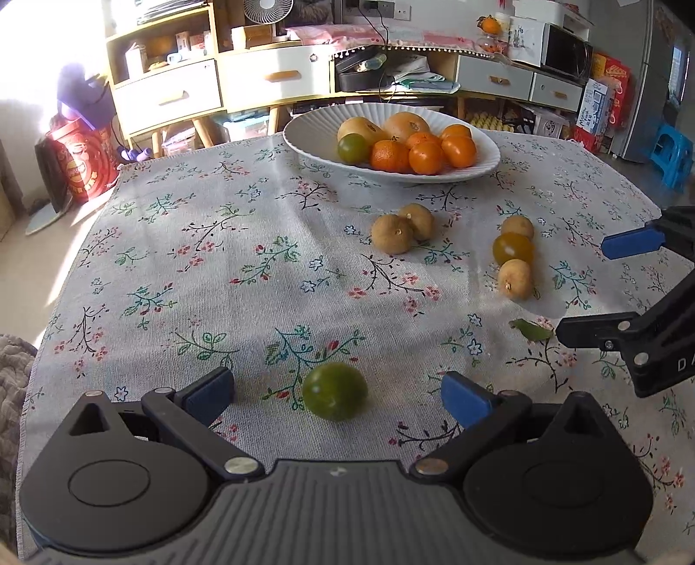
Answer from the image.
If the robot picked up the white ribbed plate at pixel (309, 134) and carried it over to the brown fruit at pixel (392, 232), would it move up or down in the image? Format: JSON

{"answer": "down"}

Based on the photo, is the brown fruit at pixel (392, 232) too wide to grip with fingers that open to 10 mm? Format: JSON

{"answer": true}

Would you say the white ribbed plate at pixel (309, 134) is closer to the viewer than the green fruit at pixel (334, 391), or farther from the viewer? Format: JSON

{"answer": "farther"}

State which way the floral cloth at pixel (235, 256) must move sideways for it to be horizontally centred in the photo. Format: JSON

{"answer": "right"}

Tell me the move, in the camera's own directions (left/right, up/down, forward/back), that brings the green fruit at pixel (334, 391) to where the brown fruit at pixel (392, 232) is. Use millimetres. Count right and up and forward as positive. Format: JSON

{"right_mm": 36, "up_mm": 79, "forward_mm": 75}

To reach the floral cloth at pixel (235, 256), which is stationary, would the green fruit at pixel (334, 391) move closer to the camera or farther from the camera? Format: JSON

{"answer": "farther"}

Tell me whether the green fruit at pixel (334, 391) needs to go down or up in the image to reach the floral cloth at pixel (235, 256). Format: JSON

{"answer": "up"}

